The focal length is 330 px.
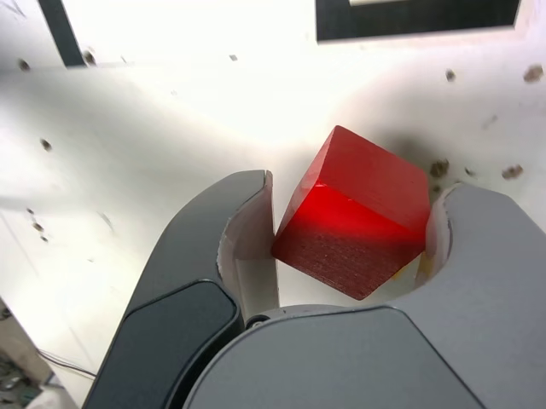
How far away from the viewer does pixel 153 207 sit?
296mm

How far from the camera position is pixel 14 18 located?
0.237 metres

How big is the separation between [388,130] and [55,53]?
0.243m

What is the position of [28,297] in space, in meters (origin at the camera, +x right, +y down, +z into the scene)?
(-0.335, 0.129, 0.457)

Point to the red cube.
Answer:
(354,214)

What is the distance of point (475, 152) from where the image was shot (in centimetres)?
19.7

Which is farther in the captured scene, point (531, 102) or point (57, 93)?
point (57, 93)

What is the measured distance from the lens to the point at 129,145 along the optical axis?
268mm

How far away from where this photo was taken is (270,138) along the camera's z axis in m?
0.230

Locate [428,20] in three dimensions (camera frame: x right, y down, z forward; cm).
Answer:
(8.2, -9.6, 17.0)

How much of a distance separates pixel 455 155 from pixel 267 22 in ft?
0.451

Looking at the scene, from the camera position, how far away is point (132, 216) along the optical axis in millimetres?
311

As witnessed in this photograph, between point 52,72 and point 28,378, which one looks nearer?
point 52,72

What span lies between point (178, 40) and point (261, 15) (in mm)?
58

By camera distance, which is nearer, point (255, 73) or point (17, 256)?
point (255, 73)

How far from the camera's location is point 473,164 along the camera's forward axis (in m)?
0.201

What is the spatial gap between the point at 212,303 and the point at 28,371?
134.89 inches

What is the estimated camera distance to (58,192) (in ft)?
1.060
